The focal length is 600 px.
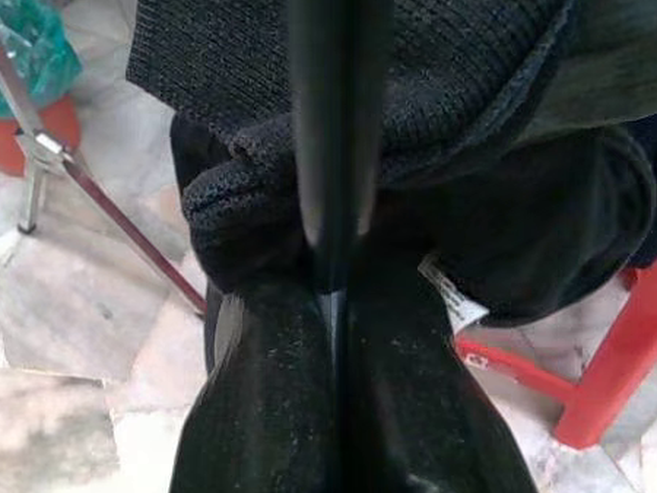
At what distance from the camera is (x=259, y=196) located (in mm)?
85

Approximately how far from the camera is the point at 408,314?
7.2 centimetres

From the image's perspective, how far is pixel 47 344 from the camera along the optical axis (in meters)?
0.862

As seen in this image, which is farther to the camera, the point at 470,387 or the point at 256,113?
the point at 256,113

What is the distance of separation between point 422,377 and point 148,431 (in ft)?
2.701

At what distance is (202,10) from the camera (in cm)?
8.6

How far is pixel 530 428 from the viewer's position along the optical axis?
2.834 feet

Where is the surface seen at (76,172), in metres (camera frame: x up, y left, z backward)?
(0.097, 0.331, -0.752)

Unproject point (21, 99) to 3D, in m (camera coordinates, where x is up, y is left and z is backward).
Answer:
(0.182, 0.380, -0.700)

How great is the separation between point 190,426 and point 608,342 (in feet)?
2.388

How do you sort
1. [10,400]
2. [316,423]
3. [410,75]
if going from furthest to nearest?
[10,400] → [410,75] → [316,423]

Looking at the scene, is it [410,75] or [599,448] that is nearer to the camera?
[410,75]

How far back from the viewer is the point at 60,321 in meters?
0.884

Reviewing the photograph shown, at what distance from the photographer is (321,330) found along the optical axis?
0.070m

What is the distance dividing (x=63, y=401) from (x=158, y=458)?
0.548 feet

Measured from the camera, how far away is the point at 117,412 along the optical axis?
0.815 m

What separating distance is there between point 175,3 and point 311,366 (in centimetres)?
5.8

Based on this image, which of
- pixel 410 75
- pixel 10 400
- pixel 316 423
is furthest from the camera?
pixel 10 400

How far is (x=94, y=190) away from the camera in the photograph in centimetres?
77.1

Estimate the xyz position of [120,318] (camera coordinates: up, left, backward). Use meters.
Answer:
(-0.113, 0.323, -0.891)

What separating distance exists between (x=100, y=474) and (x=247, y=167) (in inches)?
31.87

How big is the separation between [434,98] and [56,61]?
3.321ft

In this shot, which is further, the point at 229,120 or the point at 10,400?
the point at 10,400
